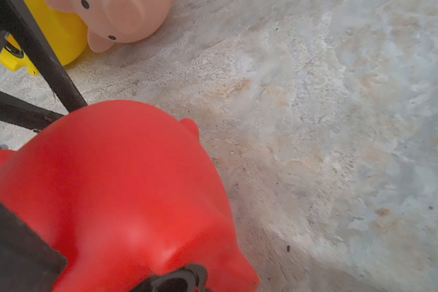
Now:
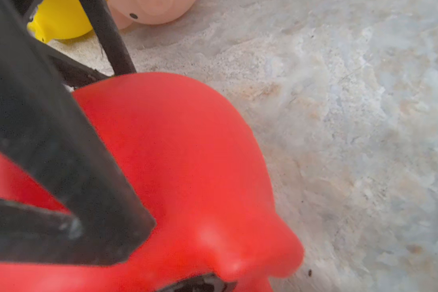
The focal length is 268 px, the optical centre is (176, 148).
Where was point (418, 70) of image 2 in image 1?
[375, 44]
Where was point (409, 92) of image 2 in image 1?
[369, 66]
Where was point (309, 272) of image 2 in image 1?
[287, 248]
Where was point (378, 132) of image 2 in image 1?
[343, 108]
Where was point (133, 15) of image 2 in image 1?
[112, 36]
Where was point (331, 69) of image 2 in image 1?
[296, 57]
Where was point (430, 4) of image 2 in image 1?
out of view
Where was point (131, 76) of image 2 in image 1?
moved
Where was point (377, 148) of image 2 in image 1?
[342, 123]
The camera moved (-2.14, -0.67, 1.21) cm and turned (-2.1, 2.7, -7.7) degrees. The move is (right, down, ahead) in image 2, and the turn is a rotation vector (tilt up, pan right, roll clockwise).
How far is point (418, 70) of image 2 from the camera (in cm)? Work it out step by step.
Match in image 1: (375, 44)
Lens distortion: small, but non-square pixels can throw off triangulation
Estimated depth ≈ 17.0 cm
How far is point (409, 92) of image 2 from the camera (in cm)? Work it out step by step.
Match in image 1: (369, 66)
Lens distortion: small, but non-square pixels can throw off triangulation
Estimated depth ≈ 16.4 cm
